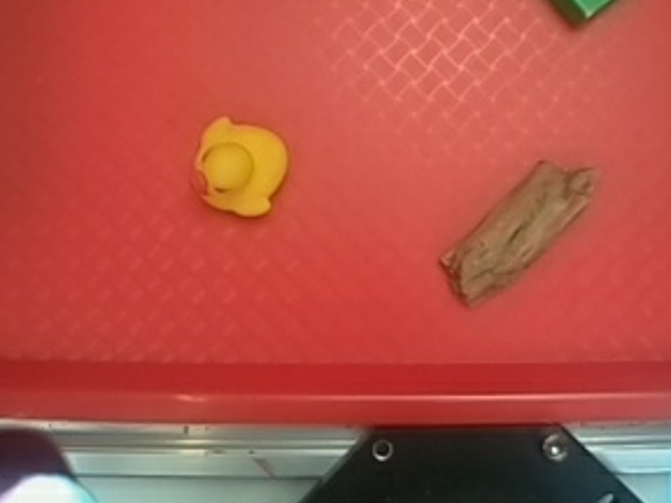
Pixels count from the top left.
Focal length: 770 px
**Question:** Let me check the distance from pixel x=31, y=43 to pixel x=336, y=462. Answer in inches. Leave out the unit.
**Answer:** 7.3

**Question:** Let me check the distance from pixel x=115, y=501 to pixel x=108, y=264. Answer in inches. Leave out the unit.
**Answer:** 3.4

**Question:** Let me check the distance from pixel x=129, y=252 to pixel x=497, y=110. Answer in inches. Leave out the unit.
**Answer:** 5.5

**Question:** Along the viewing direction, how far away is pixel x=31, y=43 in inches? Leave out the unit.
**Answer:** 10.9

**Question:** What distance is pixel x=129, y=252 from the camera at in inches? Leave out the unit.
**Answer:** 10.9

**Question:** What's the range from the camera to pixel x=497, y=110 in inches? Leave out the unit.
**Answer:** 10.6

